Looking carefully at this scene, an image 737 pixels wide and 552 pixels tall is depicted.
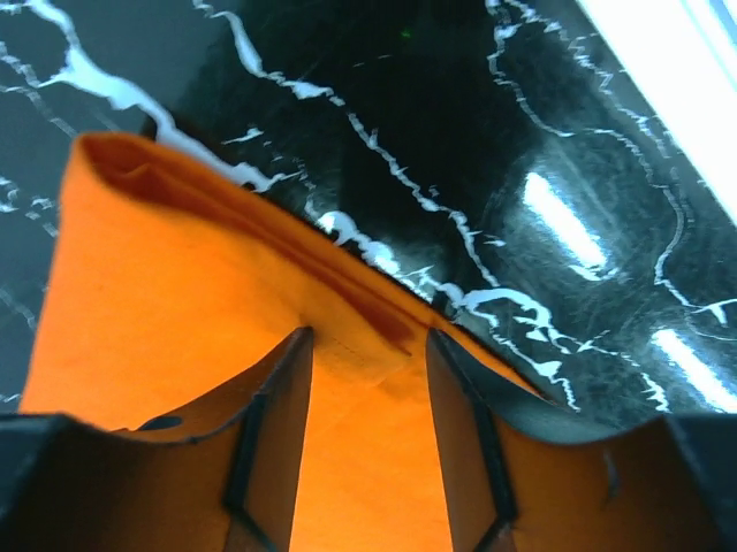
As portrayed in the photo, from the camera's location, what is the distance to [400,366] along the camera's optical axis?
160 mm

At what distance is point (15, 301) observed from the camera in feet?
0.585

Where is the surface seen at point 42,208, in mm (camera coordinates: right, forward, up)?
(-112, 151, 24)

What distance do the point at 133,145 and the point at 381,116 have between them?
0.071 meters

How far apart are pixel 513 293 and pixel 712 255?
0.178ft

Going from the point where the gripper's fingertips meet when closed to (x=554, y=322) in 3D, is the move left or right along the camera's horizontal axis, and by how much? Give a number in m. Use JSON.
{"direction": "right", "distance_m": 0.060}

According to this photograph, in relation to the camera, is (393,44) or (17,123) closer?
(393,44)

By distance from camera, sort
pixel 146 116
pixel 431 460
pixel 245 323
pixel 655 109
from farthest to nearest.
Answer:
pixel 431 460
pixel 245 323
pixel 146 116
pixel 655 109

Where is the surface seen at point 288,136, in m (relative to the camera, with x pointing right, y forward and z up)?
(-0.023, 0.124, 0.040)

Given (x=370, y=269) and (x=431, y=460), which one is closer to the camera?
(x=370, y=269)

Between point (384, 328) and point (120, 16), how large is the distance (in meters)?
0.114

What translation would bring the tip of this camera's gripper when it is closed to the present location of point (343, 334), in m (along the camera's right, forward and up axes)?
(-0.008, 0.006, 0.001)

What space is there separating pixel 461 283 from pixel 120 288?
4.51 inches

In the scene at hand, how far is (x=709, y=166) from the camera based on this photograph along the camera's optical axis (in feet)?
0.365

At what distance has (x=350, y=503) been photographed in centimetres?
21.9

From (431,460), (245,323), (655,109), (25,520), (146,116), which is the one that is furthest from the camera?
(431,460)

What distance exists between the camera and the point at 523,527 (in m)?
0.064

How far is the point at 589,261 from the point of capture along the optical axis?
13.0 centimetres

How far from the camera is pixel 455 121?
4.51 inches

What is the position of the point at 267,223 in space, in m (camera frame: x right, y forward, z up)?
(-0.032, 0.136, 0.017)

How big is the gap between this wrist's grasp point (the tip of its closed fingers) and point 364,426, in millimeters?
53

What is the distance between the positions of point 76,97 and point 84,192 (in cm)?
2.8

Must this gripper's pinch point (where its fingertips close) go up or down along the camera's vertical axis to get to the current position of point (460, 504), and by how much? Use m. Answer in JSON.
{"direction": "down", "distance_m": 0.030}

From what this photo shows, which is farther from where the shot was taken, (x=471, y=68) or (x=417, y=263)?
(x=417, y=263)

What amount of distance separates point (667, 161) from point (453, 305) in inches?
2.76

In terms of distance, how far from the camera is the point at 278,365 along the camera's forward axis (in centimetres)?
11.0

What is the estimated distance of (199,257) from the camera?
0.466ft
